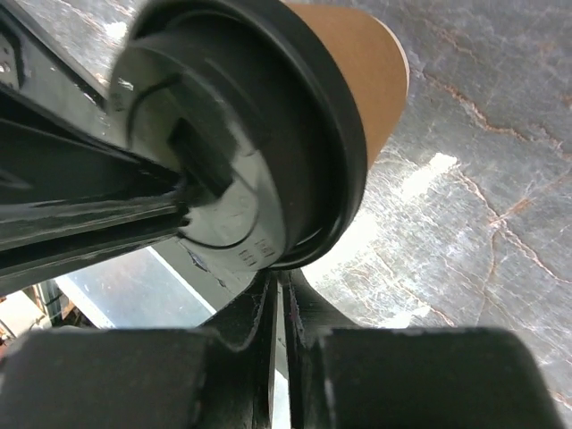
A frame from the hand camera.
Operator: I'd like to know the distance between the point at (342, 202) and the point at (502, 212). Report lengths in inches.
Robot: ~4.4 in
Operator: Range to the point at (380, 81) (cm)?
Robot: ~10.7 cm
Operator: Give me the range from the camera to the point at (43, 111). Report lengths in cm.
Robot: ~9.3 cm
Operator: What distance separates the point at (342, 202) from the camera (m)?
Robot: ~0.091 m
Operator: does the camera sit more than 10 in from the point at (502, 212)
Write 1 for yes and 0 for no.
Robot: 0
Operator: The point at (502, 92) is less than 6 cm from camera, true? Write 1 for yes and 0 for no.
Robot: 0
